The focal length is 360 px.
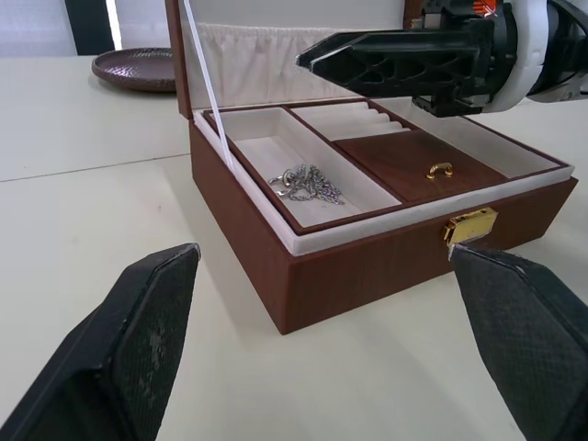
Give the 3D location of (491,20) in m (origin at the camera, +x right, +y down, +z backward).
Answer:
(0.094, -0.094, -0.172)

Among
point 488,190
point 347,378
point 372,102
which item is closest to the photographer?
point 347,378

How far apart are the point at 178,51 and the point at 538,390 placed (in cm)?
27.3

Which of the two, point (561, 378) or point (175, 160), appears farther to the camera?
point (175, 160)

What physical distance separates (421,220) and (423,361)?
0.070 m

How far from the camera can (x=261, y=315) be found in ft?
0.638

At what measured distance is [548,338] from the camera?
63 millimetres

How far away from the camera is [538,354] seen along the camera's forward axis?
0.066 meters

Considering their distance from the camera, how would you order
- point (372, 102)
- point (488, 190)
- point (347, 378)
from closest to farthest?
point (347, 378)
point (488, 190)
point (372, 102)

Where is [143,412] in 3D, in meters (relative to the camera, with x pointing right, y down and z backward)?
(-0.027, 0.035, -0.065)

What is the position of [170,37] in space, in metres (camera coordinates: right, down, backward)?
(-0.086, -0.127, -0.253)

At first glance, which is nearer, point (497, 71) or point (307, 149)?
point (497, 71)

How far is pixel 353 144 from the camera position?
0.789 feet

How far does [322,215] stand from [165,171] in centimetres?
16.4

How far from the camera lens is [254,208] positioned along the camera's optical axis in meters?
0.185

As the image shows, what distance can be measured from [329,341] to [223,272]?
0.248 ft

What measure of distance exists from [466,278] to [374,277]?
0.335 ft

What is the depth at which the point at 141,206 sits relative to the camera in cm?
26.7

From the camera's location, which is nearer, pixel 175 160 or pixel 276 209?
pixel 276 209

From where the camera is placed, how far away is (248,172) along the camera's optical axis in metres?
0.202

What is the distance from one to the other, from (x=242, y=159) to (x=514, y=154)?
8.22 inches

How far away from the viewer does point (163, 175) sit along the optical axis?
11.89 inches

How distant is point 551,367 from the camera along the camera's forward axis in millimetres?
62
